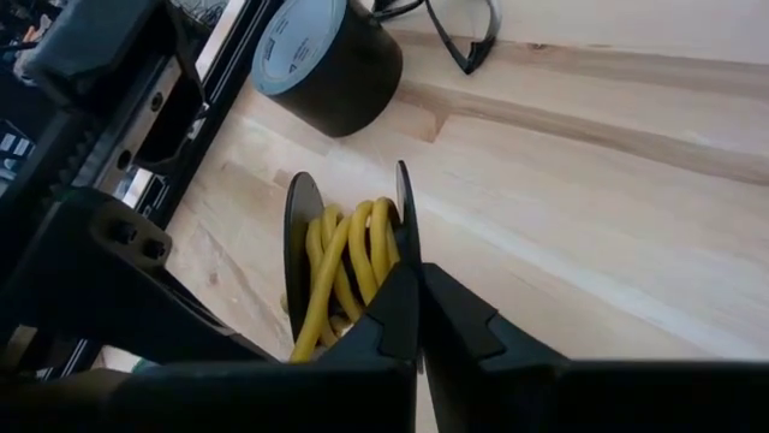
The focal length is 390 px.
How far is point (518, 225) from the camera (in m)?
0.226
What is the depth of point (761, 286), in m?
0.157
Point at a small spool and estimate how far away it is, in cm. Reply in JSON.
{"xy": [300, 259], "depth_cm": 11.0}
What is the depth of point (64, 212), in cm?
8.8
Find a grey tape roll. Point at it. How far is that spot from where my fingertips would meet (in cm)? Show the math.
Where the fingertips would meet: pixel (420, 280), depth ≈ 10.9 cm
Grey tape roll: pixel (322, 61), depth ≈ 27.1 cm
Ahead = object depth − fingertip depth = 27.1 − 10.9 = 16.2 cm
Right of the fingertips ≈ -5.2 cm
Down from the fingertips ≈ -12.4 cm
Distance = √(ahead² + right² + down²) = √(16.2² + (-5.2)² + (-12.4)²) = 21.1 cm
